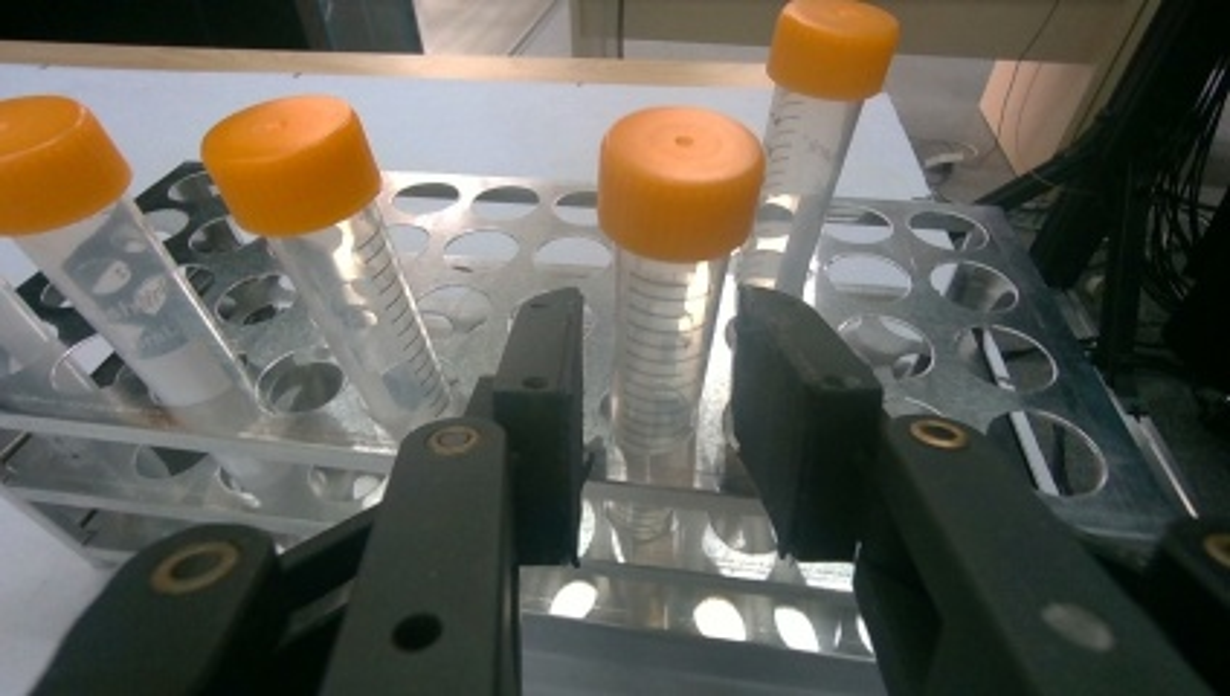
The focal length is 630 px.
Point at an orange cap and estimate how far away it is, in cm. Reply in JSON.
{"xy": [288, 158], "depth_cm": 7.9}
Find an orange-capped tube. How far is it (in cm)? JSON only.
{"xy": [834, 36], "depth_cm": 10.4}
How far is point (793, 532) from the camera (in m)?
0.08
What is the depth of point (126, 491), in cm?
14.3
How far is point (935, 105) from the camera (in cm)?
197.2
